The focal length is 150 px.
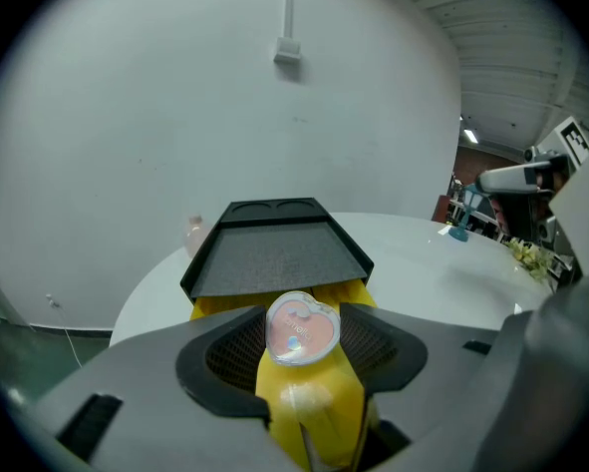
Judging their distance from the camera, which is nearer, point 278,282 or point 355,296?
point 278,282

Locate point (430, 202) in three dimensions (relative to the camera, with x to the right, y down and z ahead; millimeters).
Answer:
(1357, -334, 1163)

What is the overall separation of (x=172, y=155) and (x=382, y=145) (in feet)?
3.145

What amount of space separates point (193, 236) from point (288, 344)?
278 mm

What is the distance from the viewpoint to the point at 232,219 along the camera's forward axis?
26.0 centimetres

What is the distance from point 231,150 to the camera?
46.6 cm

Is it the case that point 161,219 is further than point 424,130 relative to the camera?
No

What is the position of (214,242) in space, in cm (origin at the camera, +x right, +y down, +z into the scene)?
(-12.2, 1.1, 21.5)

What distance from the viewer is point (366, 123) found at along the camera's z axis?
57.3 centimetres

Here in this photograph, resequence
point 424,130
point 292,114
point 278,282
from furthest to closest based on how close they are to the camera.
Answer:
point 424,130
point 292,114
point 278,282

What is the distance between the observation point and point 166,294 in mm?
202

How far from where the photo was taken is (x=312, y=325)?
0.293 feet

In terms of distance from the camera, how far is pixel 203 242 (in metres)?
0.188

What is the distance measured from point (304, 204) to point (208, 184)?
38.8cm

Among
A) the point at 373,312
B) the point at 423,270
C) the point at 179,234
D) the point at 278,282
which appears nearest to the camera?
the point at 373,312

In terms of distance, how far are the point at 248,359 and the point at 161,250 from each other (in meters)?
0.713

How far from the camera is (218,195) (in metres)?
0.523

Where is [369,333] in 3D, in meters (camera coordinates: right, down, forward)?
(0.035, 0.047, 0.060)

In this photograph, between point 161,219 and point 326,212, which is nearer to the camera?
point 326,212

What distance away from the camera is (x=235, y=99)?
383 mm

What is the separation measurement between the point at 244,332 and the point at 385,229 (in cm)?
44.9

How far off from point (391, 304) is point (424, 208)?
151.4 cm

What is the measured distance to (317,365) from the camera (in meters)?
0.134
